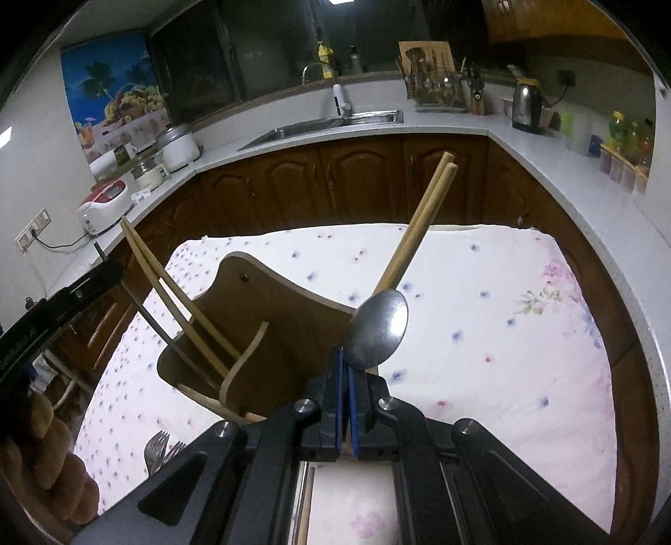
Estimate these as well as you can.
the spoon at [376, 330] longest dimension (centimeters)	4
farther target (the kettle at [523, 101], the stick at [196, 313])	kettle
